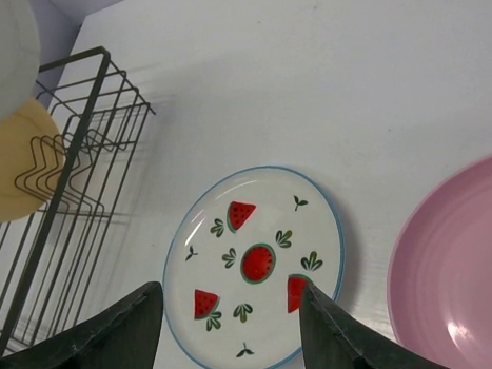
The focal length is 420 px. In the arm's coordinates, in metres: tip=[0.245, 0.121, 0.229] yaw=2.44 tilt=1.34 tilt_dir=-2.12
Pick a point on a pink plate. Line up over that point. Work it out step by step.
Pink plate: pixel (478, 264)
Spot straight below the gripper: (400, 361)
Error right in the picture ≈ 0.066 m
Error up in the picture ≈ 0.063 m
Picture right, in the arm's axes = (cos(yaw), sin(yaw)) = (cos(2.44), sin(2.44)) = (-0.764, 0.645)
Picture up, in the arm's axes = (-sin(yaw), cos(yaw)) = (-0.645, -0.764)
Move = error right × picture right + error up × picture up = 0.066 × (-0.764, 0.645) + 0.063 × (-0.645, -0.764) = (-0.091, -0.006) m
Target = tip + move = (0.245, 0.121) + (-0.091, -0.006) = (0.154, 0.115) m
Length of the move = √((-0.091)² + (-0.006)²) = 0.091 m
Lined up already (within 0.02 m)? 0.091 ≥ 0.02, so no
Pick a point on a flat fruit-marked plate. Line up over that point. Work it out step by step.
Flat fruit-marked plate: pixel (252, 266)
Spot straight below the gripper: (400, 361)
Error right in the picture ≈ -0.124 m
Error up in the picture ≈ 0.099 m
Picture right, in the arm's axes = (cos(yaw), sin(yaw)) = (cos(2.44), sin(2.44)) = (-0.764, 0.645)
Picture up, in the arm's axes = (-sin(yaw), cos(yaw)) = (-0.645, -0.764)
Move = error right × picture right + error up × picture up = -0.124 × (-0.764, 0.645) + 0.099 × (-0.645, -0.764) = (0.031, -0.156) m
Target = tip + move = (0.245, 0.121) + (0.031, -0.156) = (0.276, -0.035) m
Length of the move = √(0.031² + (-0.156)²) = 0.159 m
Lined up already (within 0.02 m)? 0.159 ≥ 0.02, so no
